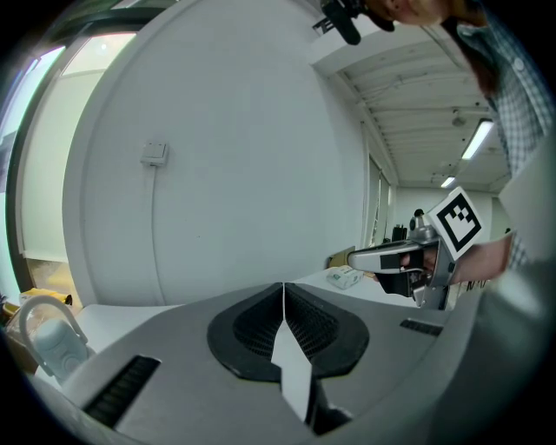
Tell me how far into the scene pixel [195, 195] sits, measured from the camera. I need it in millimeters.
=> 424mm
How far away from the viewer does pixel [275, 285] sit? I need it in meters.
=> 0.101m
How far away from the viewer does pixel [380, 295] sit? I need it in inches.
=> 16.3in
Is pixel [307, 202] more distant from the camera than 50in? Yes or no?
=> No
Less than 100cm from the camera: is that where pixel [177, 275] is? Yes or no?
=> Yes
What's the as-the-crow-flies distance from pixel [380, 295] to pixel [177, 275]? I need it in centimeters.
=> 80.1cm
